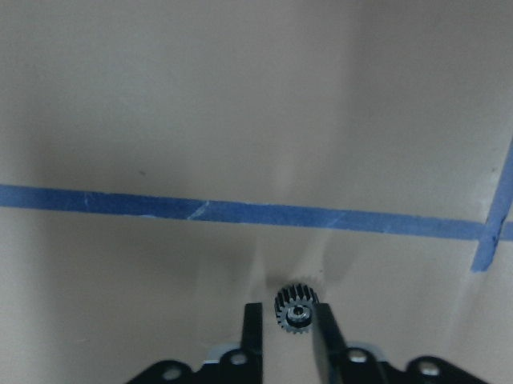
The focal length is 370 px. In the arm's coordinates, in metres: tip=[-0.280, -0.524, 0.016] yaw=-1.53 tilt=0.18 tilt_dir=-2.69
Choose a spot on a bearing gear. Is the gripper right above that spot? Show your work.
Bearing gear: pixel (298, 308)
Going straight down, the gripper lands at: (284, 313)
Offset right in the image ≈ 0.007 m
Offset up in the image ≈ -0.001 m
Image right, in the arm's axes = (cos(yaw), sin(yaw)) = (cos(-1.53), sin(-1.53)) = (0.041, -0.999)
Image up, in the arm's axes = (-sin(yaw), cos(yaw)) = (0.999, 0.041)
Move = offset right × image right + offset up × image up = 0.007 × (0.041, -0.999) + (-0.001) × (0.999, 0.041) = (-0.001, -0.007) m
Target = tip + move = (-0.280, -0.524) + (-0.001, -0.007) = (-0.281, -0.531) m
Distance to move = √((-0.001)² + (-0.007)²) = 0.007 m
Lined up (within 0.02 m)? 0.007 < 0.02, so yes
